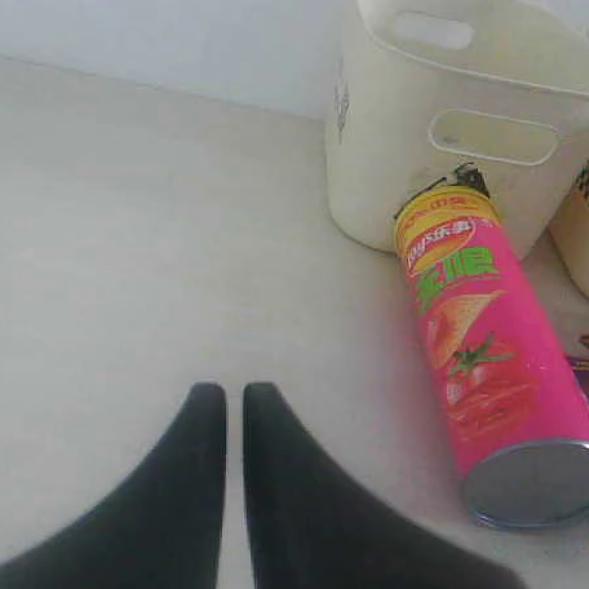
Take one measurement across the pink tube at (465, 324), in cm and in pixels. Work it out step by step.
Real size ≈ 21.7 cm
Opposite edges: (405, 203), (564, 523)
Size in the image = √((564 − 405)² + (523 − 203)²) = 357 px
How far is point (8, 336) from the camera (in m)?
0.351
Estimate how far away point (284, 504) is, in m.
0.072
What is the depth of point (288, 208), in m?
0.507
